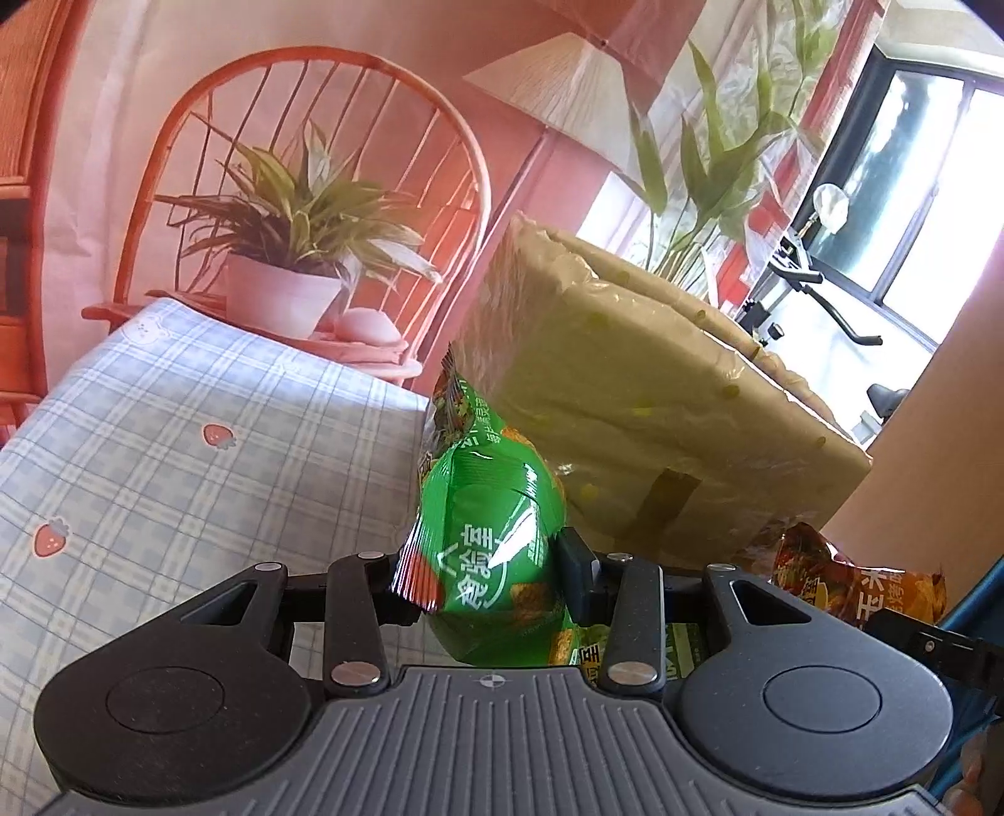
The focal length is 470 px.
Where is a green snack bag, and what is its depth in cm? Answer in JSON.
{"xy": [475, 565], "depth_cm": 11.1}
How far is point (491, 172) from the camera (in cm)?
48.0
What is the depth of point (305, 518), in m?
0.305
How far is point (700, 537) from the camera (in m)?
0.288
